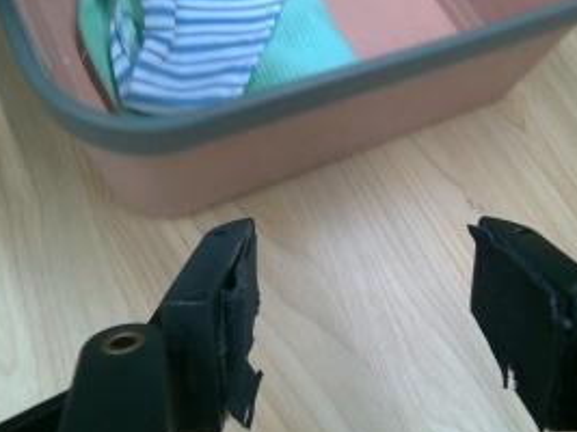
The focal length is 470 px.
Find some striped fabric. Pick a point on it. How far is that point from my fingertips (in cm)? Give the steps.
Where the fingertips would meet: at (362, 247), depth ≈ 11.2 cm
Striped fabric: at (184, 63), depth ≈ 22.7 cm
Forward = object depth - fingertip depth = 22.7 - 11.2 = 11.5 cm
Right of the fingertips ≈ -7.7 cm
Down from the fingertips ≈ -8.2 cm
Distance = sqrt(forward^2 + right^2 + down^2) = sqrt(11.5^2 + (-7.7)^2 + (-8.2)^2) = 16.1 cm
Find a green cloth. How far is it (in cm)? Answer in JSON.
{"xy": [307, 50], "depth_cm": 24.0}
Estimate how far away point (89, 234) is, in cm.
21.1
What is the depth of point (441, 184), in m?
0.261
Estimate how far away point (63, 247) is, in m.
0.207
